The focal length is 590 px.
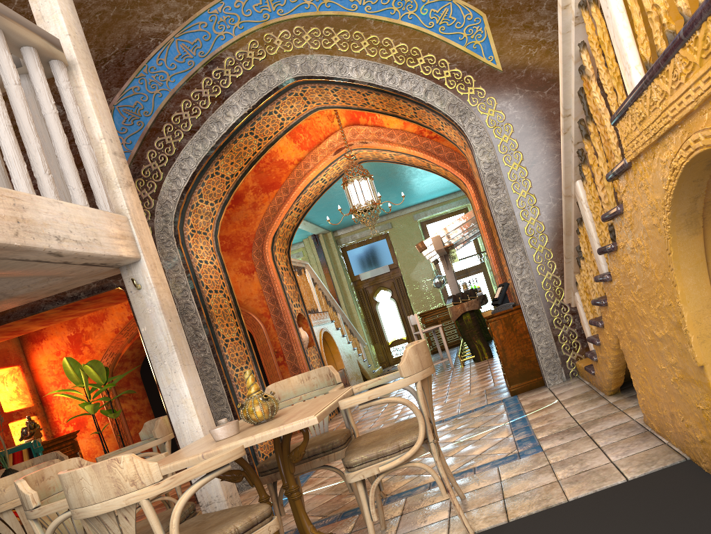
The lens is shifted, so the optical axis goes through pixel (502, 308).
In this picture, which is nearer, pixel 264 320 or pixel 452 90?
pixel 452 90

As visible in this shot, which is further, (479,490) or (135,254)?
(135,254)

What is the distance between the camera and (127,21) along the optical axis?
22.4 ft

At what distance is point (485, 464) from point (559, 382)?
2.45 meters

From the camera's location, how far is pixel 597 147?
147 inches

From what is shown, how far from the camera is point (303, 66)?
6838 millimetres

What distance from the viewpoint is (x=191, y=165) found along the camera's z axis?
6.80m

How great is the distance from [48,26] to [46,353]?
7208 millimetres

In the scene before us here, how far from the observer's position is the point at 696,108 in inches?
82.9

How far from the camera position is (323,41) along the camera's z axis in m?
6.93

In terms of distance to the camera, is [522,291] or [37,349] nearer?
[522,291]

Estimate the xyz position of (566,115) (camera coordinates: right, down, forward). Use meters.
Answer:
(0.44, -1.29, 3.94)

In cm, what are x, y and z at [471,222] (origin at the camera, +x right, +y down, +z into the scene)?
(-60, -188, 1279)

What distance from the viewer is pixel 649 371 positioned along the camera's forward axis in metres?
3.86

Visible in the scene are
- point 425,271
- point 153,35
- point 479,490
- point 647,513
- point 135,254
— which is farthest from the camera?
point 425,271

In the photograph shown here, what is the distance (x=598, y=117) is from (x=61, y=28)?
14.6ft

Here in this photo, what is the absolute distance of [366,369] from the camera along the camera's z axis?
48.9 feet

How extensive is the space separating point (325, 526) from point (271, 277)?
254 inches

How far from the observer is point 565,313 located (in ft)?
23.5

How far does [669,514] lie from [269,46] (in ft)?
22.0

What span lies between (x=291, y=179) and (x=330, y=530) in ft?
23.7

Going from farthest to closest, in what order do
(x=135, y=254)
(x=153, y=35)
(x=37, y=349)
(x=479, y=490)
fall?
1. (x=37, y=349)
2. (x=153, y=35)
3. (x=135, y=254)
4. (x=479, y=490)

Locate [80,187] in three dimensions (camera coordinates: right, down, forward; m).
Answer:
(-3.10, -0.90, 4.36)
